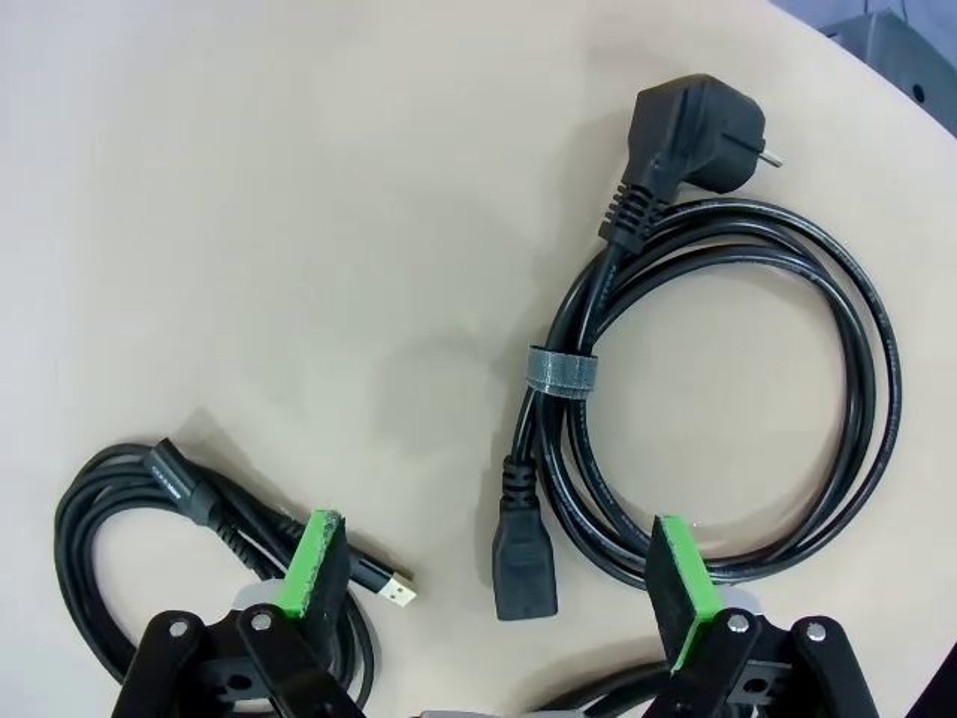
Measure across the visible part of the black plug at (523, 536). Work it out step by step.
Real size ≈ 1.9 cm
Edge pixels: (494, 539), (548, 535)
Size in pixels = √((548 - 494)² + (539 - 535)²) = 54 px
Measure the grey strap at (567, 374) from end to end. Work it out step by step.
Real size ≈ 2.1 cm
Edge pixels: (527, 368), (593, 379)
Size in pixels = √((593 - 527)² + (379 - 368)²) = 67 px
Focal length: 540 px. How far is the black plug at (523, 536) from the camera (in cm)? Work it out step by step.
Depth = focal length · real size / size in pixels = 540 · 1.9 / 54 = 19.0 cm
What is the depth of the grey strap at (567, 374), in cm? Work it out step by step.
Depth = focal length · real size / size in pixels = 540 · 2.1 / 67 = 16.9 cm
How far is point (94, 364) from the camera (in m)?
0.181
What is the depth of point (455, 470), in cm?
19.2
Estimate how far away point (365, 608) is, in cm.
20.2
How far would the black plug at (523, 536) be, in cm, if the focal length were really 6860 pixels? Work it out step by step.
Depth = focal length · real size / size in pixels = 6860 · 1.9 / 54 = 241.4 cm
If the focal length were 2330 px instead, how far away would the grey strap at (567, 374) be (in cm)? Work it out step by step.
Depth = focal length · real size / size in pixels = 2330 · 2.1 / 67 = 73.0 cm
